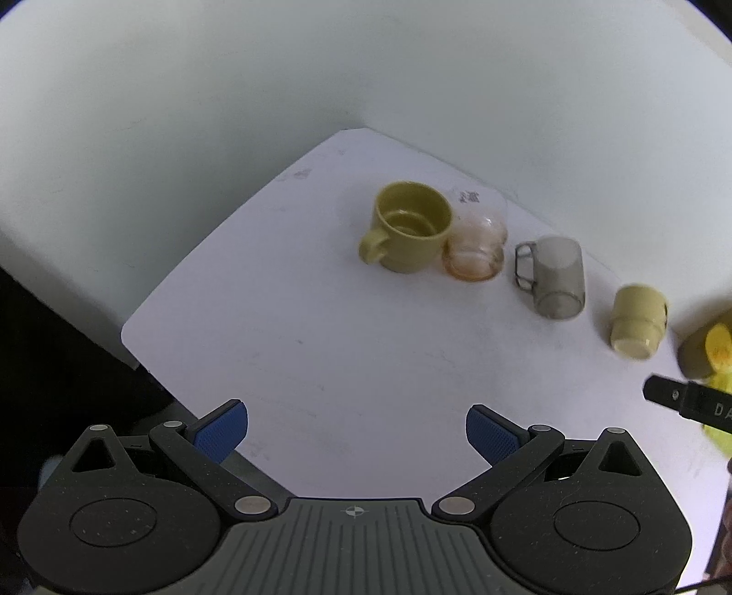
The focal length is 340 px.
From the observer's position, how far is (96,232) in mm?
602

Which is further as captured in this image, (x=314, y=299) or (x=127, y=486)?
(x=314, y=299)

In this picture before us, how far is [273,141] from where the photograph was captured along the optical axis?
0.681 meters

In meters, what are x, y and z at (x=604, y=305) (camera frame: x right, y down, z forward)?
(0.377, -0.028, 0.429)

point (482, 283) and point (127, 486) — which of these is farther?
point (482, 283)

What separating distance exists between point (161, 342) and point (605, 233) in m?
0.636

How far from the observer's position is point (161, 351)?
34.0 centimetres

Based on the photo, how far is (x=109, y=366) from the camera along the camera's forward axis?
0.719 m

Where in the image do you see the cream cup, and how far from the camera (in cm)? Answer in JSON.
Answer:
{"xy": [638, 320], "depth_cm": 33.7}

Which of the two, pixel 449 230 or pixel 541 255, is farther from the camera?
pixel 541 255

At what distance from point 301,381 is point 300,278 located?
4.87 inches

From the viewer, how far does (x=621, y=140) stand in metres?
0.306

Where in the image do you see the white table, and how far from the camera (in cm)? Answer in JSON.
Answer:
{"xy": [320, 348], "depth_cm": 36.1}

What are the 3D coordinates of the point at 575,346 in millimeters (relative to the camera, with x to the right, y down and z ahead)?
(289, 30, 392)

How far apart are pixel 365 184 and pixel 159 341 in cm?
35.1

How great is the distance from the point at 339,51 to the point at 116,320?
2.925 feet

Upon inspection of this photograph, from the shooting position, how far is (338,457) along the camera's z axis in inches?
12.37

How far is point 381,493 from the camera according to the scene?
30.2 cm

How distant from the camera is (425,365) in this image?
36.3cm
